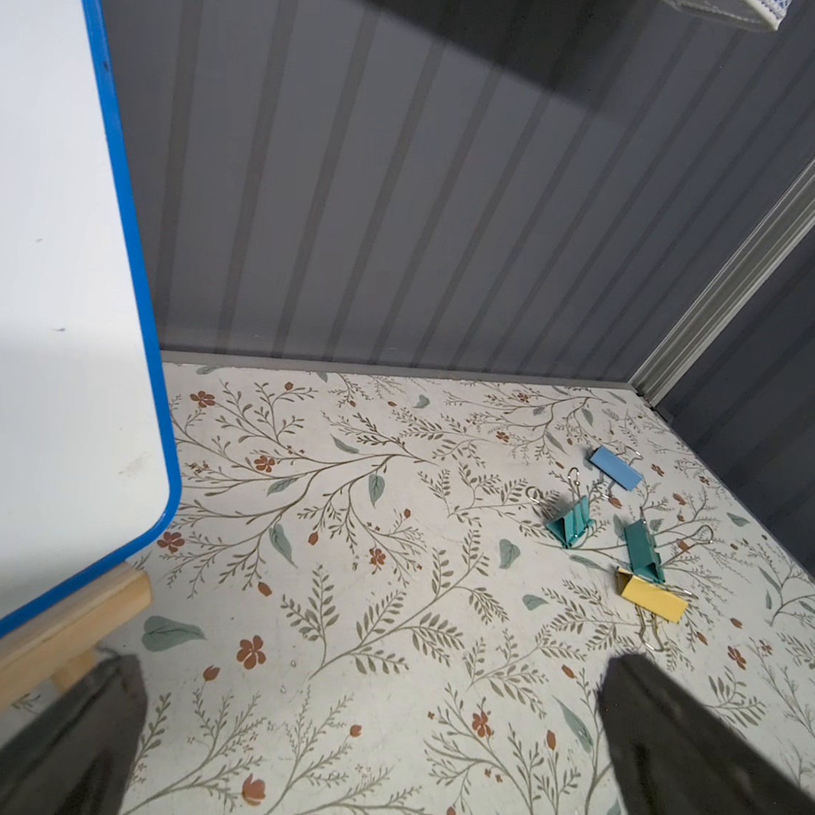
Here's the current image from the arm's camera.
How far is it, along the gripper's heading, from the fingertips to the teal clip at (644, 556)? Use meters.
The teal clip at (644, 556): 0.264 meters.
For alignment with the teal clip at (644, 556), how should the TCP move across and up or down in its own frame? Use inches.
Shift 9.6 inches right and 8.6 inches down.
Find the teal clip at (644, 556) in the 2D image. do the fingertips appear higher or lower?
In the 2D image, the fingertips appear lower than the teal clip at (644, 556).
